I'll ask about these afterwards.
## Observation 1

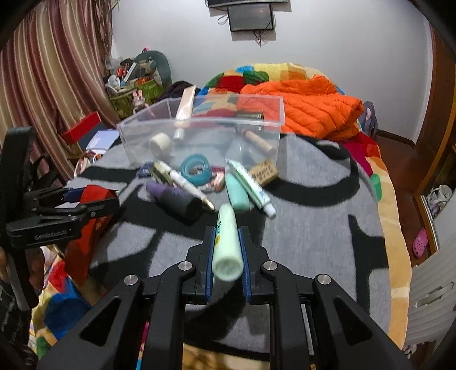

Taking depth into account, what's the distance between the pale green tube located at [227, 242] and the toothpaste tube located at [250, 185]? ~10.9 centimeters.
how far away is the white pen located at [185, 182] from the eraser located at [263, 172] ~9.6 centimeters.
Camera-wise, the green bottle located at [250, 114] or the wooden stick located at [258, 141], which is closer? The wooden stick.
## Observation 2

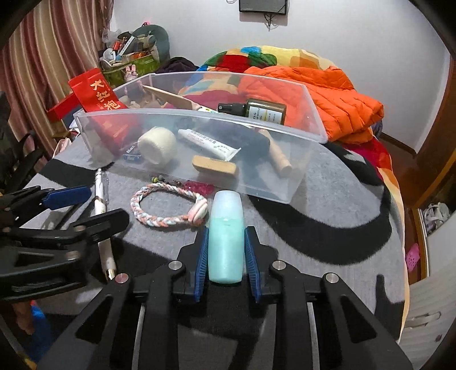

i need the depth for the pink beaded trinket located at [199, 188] ~15.6 centimeters.
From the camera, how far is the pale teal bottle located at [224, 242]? ~11.0 centimeters.
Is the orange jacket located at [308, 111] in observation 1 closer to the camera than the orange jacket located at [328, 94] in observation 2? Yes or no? No.
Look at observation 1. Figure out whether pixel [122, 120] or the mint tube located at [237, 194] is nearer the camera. The mint tube located at [237, 194].
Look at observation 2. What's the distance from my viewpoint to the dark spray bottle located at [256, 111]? ~20.8 centimeters.
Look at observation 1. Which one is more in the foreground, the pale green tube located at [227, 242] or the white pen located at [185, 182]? The pale green tube.
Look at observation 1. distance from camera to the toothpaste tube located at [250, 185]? ~19.1 centimeters.
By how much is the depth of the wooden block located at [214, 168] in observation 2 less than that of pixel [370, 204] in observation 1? 2.9 centimeters.
